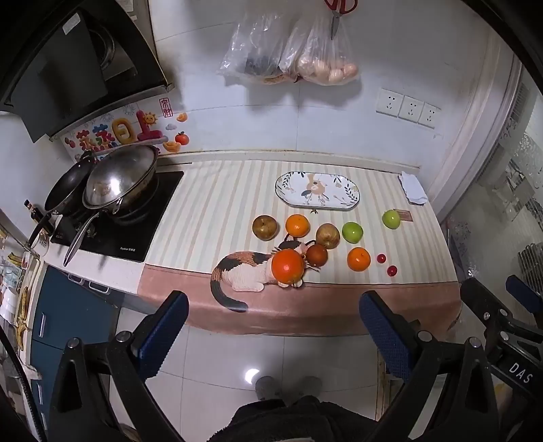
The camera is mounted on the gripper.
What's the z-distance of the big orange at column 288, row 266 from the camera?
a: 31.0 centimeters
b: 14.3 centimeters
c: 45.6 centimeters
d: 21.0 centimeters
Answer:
c: 45.6 centimeters
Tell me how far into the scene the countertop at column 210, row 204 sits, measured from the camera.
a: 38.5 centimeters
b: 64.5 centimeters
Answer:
b: 64.5 centimeters
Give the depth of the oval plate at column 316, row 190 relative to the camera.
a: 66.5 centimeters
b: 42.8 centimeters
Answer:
a: 66.5 centimeters
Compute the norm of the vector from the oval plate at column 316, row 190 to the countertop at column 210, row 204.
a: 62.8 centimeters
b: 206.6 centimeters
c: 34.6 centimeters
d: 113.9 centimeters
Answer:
c: 34.6 centimeters
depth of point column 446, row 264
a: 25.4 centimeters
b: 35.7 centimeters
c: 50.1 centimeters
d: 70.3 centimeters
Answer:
c: 50.1 centimeters
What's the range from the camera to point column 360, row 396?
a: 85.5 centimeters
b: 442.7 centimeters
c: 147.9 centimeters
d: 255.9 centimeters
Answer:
a: 85.5 centimeters
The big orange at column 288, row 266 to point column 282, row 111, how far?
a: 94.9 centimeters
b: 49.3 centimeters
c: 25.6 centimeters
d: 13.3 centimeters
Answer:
b: 49.3 centimeters
